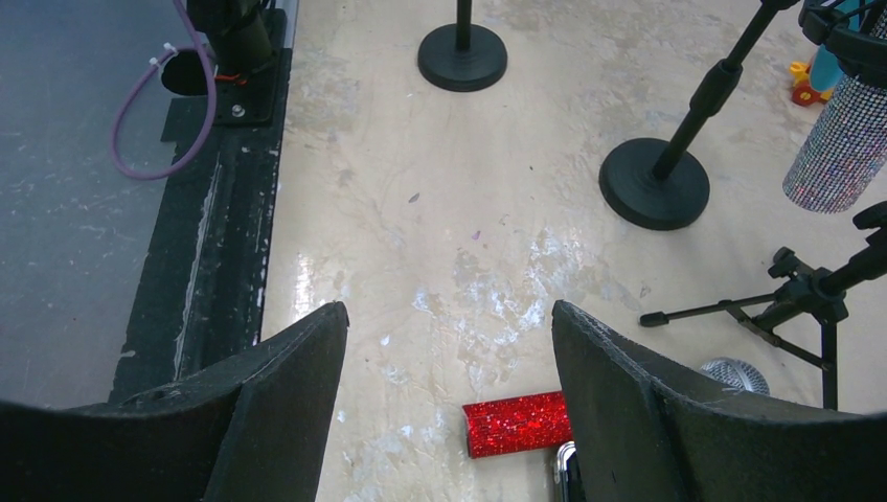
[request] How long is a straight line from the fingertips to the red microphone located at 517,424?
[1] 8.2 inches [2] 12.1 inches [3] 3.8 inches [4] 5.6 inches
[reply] [1]
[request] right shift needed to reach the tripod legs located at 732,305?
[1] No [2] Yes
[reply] [2]
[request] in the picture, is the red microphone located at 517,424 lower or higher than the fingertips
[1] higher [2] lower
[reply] [2]
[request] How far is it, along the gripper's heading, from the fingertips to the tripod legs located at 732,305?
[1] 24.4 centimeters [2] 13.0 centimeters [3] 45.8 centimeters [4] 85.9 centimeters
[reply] [2]
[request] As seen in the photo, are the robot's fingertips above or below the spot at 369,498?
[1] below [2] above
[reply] [2]
